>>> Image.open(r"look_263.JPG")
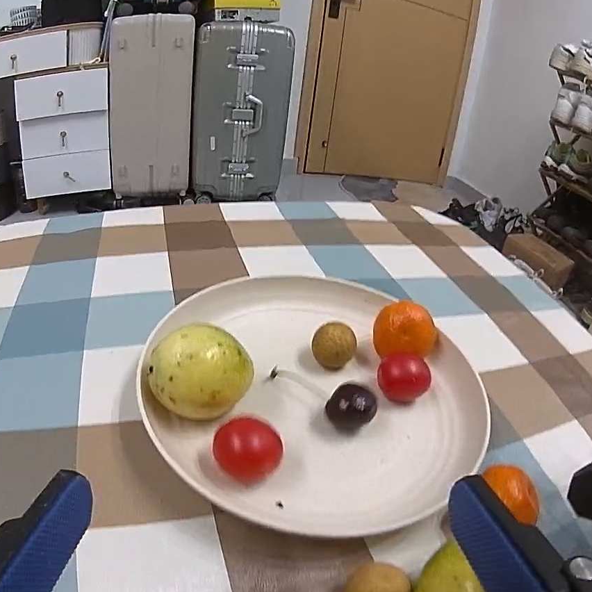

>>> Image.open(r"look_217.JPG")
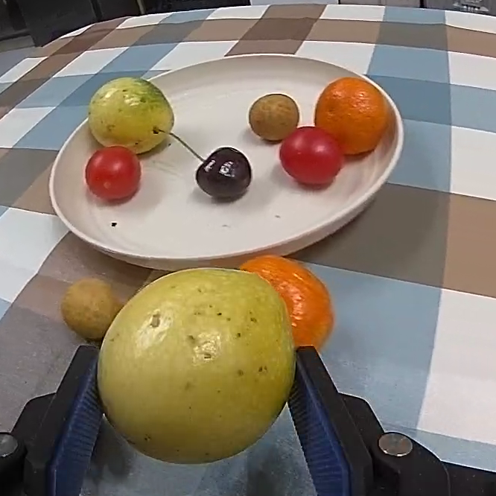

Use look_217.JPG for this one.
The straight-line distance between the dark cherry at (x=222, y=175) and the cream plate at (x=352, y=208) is 0.070 m.
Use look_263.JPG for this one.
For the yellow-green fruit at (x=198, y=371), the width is 0.053 m.
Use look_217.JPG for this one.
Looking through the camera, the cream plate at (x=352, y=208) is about 0.172 m away.
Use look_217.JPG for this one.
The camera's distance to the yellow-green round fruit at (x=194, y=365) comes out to 0.095 m.
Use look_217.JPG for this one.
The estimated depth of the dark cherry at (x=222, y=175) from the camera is 0.218 m.
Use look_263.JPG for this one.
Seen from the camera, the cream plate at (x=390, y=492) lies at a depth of 0.203 m.
